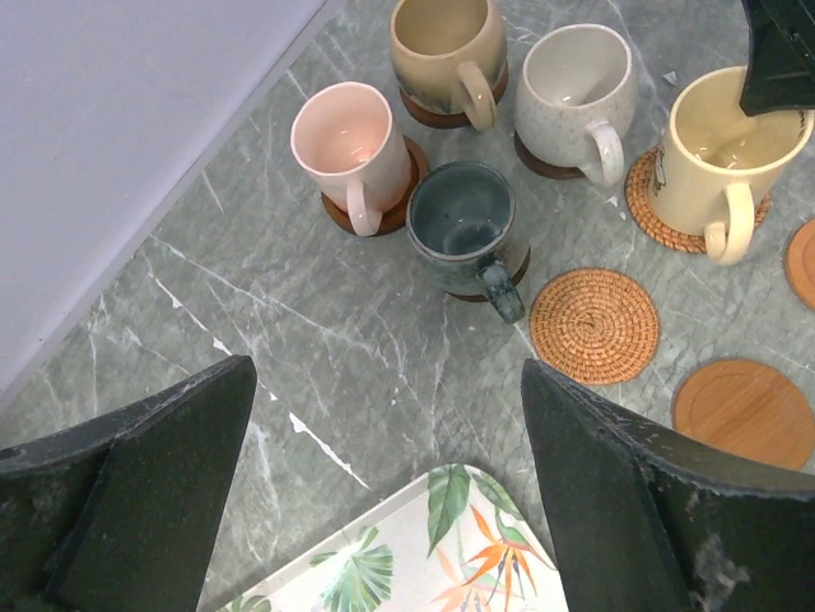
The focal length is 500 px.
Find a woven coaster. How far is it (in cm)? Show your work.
Position in the image: (596, 325)
Opposite edges: (540, 292), (652, 358)
Apparent size = sqrt((652 - 540)**2 + (358 - 292)**2) = 130 px
Physical size ~ 10.1 cm
Distance = focal length * physical size / apparent size = 500 * 10.1 / 130 = 38.8 cm
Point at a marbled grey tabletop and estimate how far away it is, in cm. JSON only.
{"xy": [320, 332], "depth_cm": 47.1}
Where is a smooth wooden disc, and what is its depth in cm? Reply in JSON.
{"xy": [746, 411], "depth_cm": 36.0}
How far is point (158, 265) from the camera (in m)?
0.541
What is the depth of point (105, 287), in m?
0.552
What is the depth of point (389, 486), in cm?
41.8
